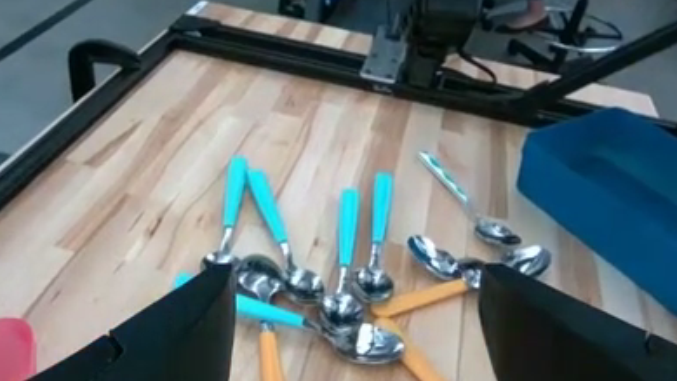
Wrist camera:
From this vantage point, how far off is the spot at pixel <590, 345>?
Its depth is about 0.074 meters.

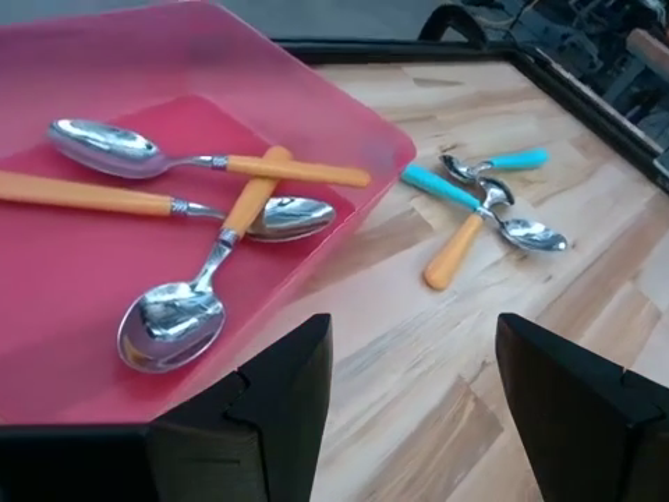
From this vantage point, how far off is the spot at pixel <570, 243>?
Its depth is about 0.424 meters.

